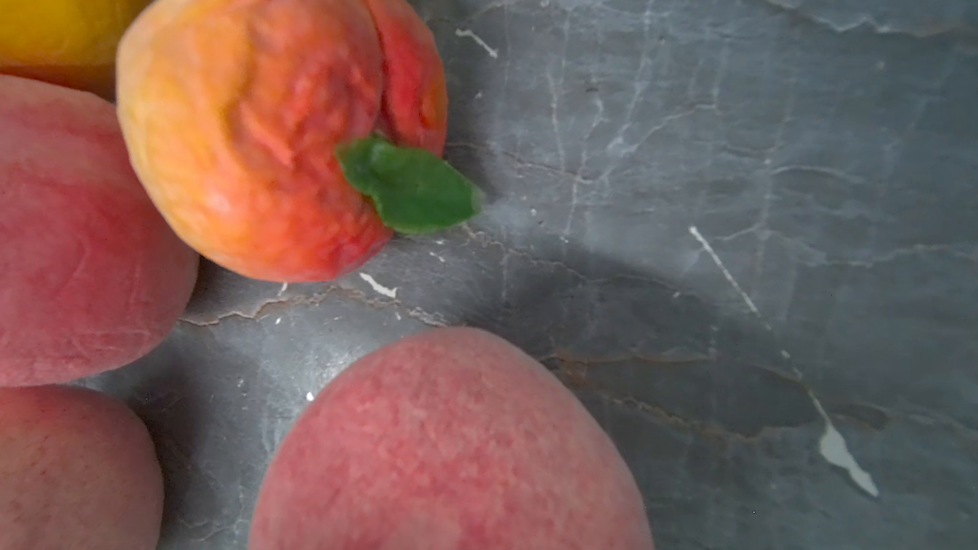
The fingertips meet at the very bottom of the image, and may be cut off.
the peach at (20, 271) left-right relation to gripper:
left
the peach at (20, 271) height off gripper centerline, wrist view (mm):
up by 42
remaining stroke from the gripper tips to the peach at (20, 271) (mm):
25
